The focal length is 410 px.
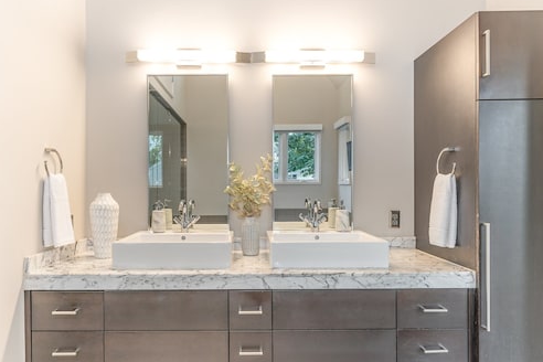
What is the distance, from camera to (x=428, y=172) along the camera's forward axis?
2379 mm

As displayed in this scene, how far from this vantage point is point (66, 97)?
227 cm

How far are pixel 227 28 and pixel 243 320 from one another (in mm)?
1736

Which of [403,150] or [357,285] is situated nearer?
[357,285]

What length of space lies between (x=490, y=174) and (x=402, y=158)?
751 millimetres

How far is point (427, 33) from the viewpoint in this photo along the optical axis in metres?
2.62

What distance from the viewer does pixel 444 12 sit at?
8.60ft

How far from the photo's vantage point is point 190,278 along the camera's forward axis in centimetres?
184

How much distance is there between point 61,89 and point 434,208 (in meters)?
2.06

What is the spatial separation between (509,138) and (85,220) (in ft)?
7.63

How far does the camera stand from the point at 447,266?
2.01m

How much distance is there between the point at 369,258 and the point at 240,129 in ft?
3.74

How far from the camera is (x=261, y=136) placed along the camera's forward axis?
2583 mm

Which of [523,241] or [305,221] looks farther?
[305,221]

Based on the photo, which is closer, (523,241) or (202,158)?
(523,241)

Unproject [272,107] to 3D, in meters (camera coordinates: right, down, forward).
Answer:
(0.00, -0.45, 2.58)

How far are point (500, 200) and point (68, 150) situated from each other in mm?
2207

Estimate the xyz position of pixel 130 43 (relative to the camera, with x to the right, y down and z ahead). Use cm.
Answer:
(-87, -85, 254)

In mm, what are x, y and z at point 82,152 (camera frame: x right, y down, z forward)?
(-1150, -170, 2454)

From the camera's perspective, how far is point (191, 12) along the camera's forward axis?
2549mm

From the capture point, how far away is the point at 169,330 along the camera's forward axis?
1839 millimetres
